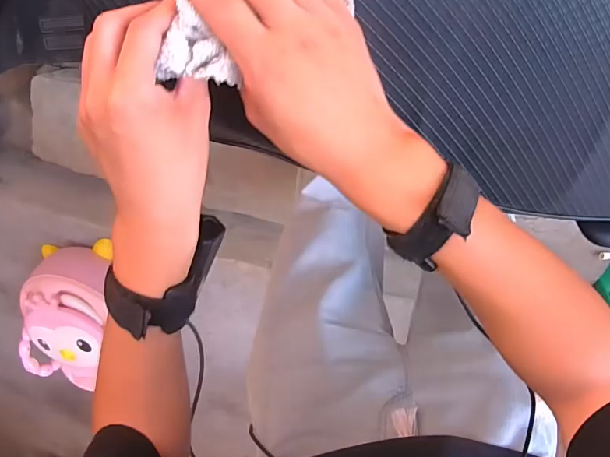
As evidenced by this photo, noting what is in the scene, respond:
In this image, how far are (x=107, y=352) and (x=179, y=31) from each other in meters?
0.21

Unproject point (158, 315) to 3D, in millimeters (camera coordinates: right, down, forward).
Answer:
(-89, 53, 277)

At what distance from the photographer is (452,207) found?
0.24 meters

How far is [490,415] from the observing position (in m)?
0.46

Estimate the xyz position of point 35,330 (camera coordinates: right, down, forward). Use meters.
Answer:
(-0.635, 0.246, 0.986)

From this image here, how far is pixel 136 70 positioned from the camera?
22.1 cm

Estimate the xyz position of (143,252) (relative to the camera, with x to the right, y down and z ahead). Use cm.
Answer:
(-9.3, 1.4, 26.6)

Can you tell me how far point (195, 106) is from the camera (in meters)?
0.25

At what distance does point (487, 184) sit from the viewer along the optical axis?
1.171 feet

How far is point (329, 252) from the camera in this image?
0.66 m

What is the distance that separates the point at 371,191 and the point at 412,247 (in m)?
0.04

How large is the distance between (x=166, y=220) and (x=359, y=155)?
0.365 ft

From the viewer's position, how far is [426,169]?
25.4cm

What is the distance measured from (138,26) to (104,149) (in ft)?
0.22

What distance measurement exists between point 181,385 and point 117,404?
0.05 meters

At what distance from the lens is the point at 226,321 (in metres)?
1.19

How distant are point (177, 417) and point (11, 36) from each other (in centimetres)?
72.5

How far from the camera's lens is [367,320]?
1.924 feet
